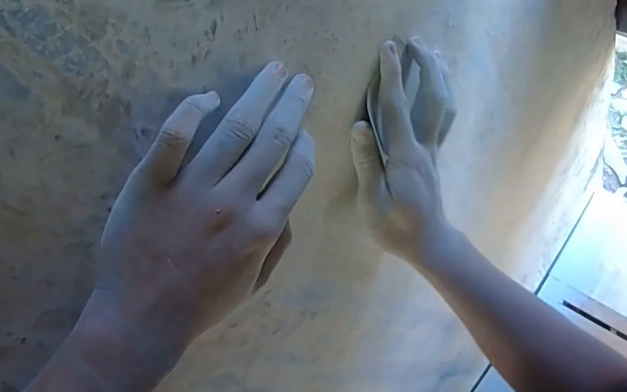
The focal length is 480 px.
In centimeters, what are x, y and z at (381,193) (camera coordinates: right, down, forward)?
(5.1, -0.2, 36.0)

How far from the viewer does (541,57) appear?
1.758 ft

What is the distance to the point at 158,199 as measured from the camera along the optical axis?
229mm

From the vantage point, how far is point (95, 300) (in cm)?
23.2

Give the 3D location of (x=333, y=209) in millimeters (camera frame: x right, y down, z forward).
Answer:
(16, 11, 384)

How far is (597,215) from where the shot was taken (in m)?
1.332

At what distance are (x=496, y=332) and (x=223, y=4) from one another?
1.062 ft

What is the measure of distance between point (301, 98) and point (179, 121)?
0.084 metres

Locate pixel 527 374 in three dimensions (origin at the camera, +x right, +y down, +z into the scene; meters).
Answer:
(0.178, 0.159, 0.362)

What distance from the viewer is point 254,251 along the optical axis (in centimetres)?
24.8

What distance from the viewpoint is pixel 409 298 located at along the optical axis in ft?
1.981

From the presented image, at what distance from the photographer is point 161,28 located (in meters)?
0.214

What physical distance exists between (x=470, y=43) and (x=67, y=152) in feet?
1.164

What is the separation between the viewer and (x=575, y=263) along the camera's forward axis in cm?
128.1

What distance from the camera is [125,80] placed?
0.214 metres
